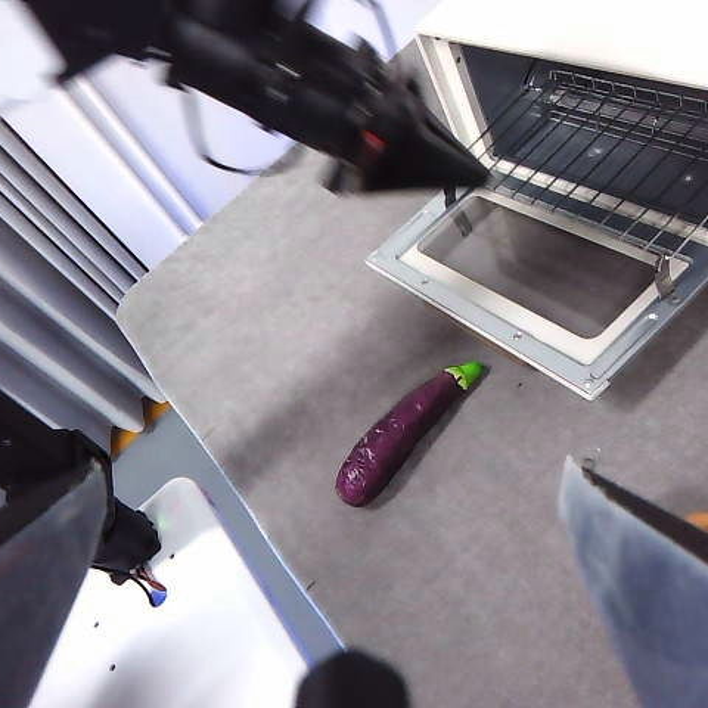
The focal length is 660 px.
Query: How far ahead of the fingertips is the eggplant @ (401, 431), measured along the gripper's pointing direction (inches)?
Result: 15.1 in
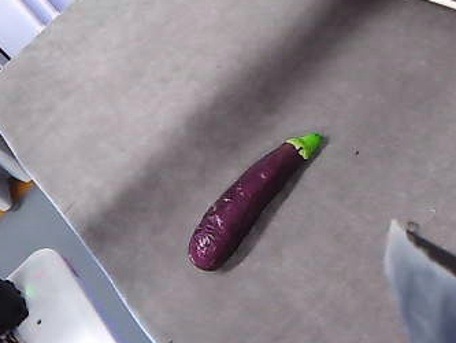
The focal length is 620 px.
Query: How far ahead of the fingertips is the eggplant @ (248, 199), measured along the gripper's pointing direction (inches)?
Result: 15.0 in
